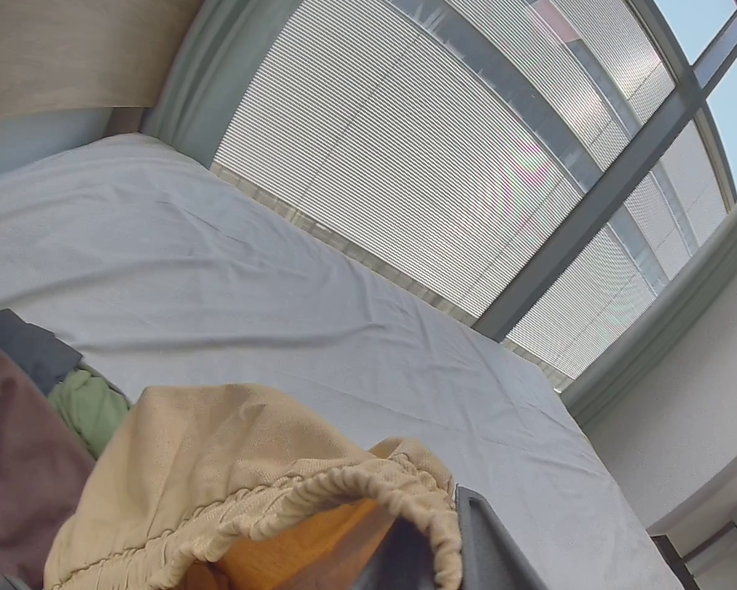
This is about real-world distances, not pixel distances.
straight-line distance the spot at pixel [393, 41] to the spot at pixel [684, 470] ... 94.9 inches.
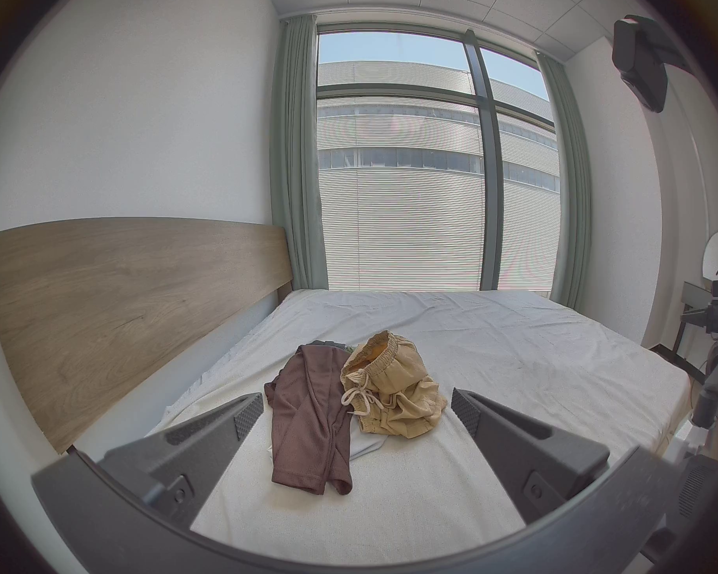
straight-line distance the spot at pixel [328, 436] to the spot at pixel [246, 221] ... 43.1 inches.
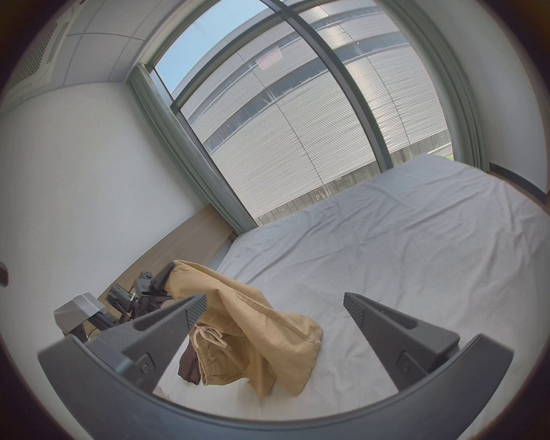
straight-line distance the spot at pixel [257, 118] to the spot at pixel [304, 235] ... 42.5 inches.
